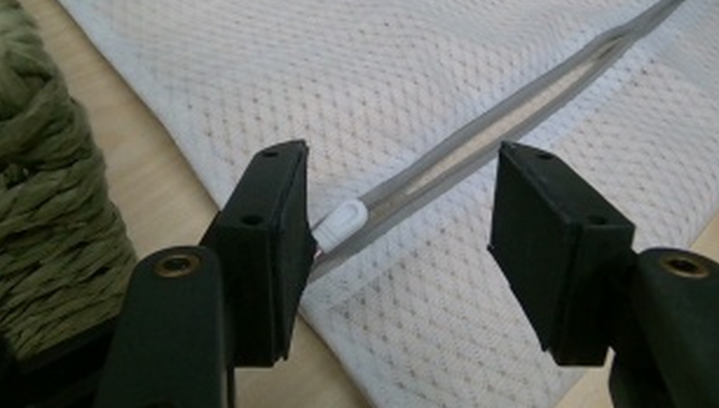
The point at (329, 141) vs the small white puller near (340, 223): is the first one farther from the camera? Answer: yes
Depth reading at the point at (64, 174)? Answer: 6.6 cm.
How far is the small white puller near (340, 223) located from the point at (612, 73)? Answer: About 15.9 cm.
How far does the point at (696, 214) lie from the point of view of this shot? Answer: It's roughly 20.1 cm from the lens.
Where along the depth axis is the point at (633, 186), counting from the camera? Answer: I'd say 20.3 cm.
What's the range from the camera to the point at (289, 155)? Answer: The point at (289, 155) sits about 10.9 cm away.
